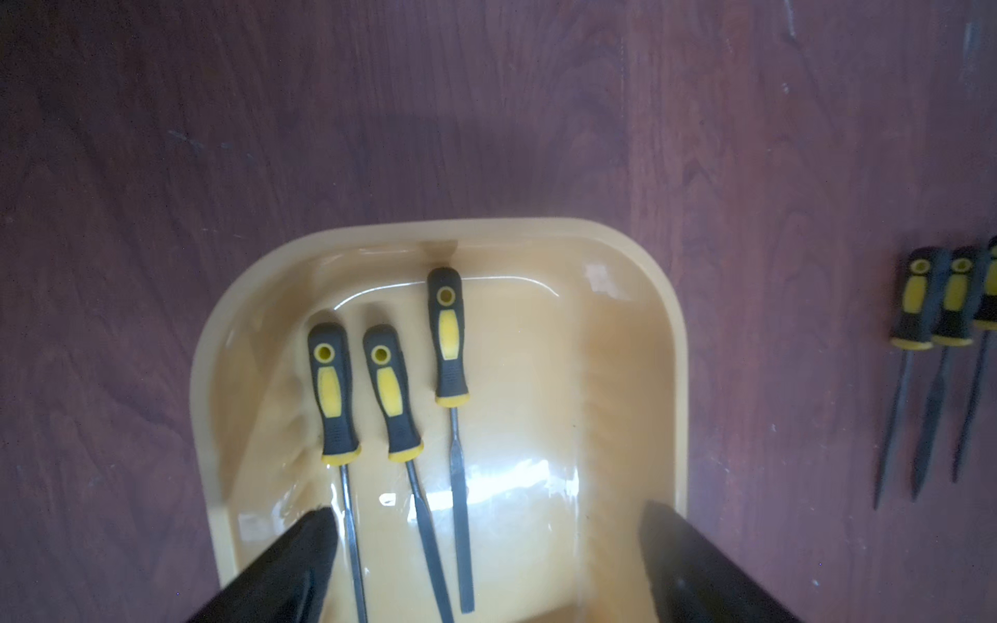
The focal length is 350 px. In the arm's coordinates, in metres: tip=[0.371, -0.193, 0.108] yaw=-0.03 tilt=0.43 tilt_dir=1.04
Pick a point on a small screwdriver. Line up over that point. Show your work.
Small screwdriver: at (327, 336)
Where the gripper would land: (454, 407)
Error right in the picture: about -0.057 m
Error up in the picture: about 0.038 m
Picture right, in the arm's axes = (cos(yaw), sin(yaw)) = (cos(-0.03), sin(-0.03)) = (1.000, -0.030)
Picture up, in the arm's axes = (-sin(yaw), cos(yaw)) = (0.030, 1.000)
Move = error right * picture right + error up * picture up = -0.057 * (1.000, -0.030) + 0.038 * (0.030, 1.000) = (-0.056, 0.040) m
New position = tip + move = (0.371, -0.193) + (-0.056, 0.040) = (0.315, -0.153) m
Length of the move = sqrt((-0.056)^2 + 0.040^2) = 0.069 m
Lined up before the move (within 0.02 m)? 0.069 >= 0.02, so no
